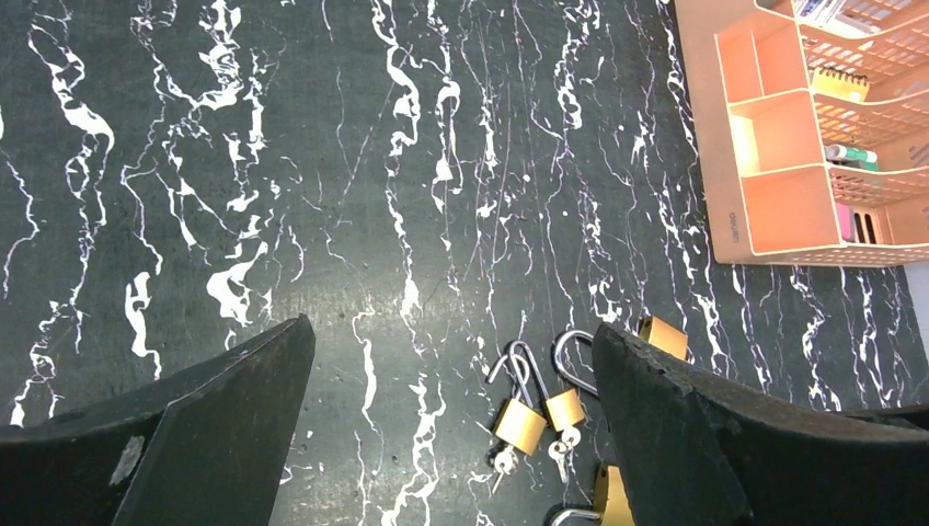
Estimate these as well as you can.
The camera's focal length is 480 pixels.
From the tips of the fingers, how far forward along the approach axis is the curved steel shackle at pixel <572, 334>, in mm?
~135 millimetres
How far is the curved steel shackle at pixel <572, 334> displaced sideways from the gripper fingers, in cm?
10.3 centimetres right
